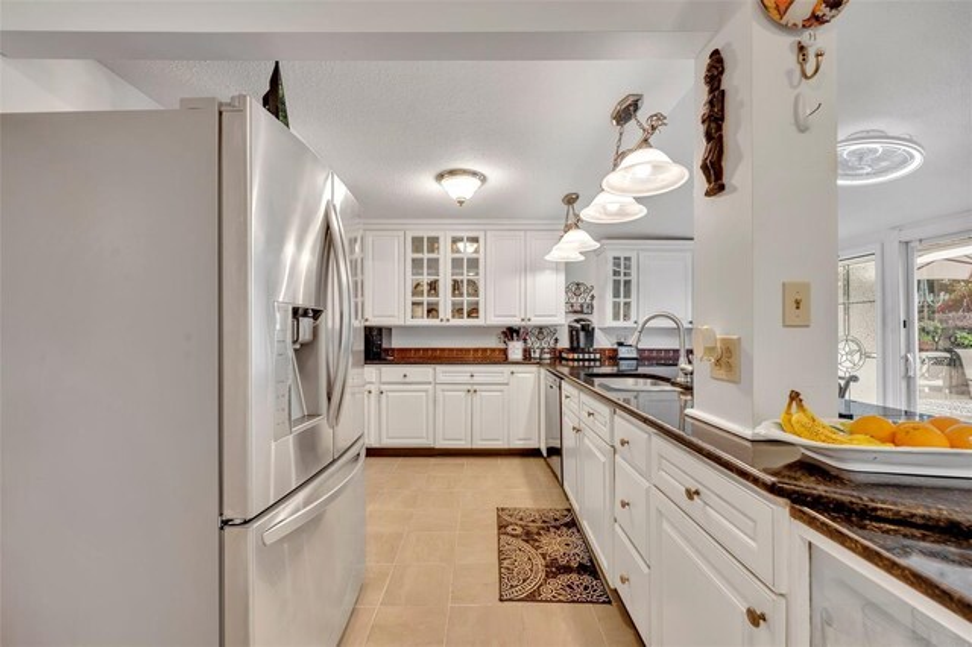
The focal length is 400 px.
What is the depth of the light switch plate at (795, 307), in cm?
108.5
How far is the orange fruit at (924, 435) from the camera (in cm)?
82.0
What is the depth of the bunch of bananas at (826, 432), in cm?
93.8
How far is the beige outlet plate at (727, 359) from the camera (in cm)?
116.4
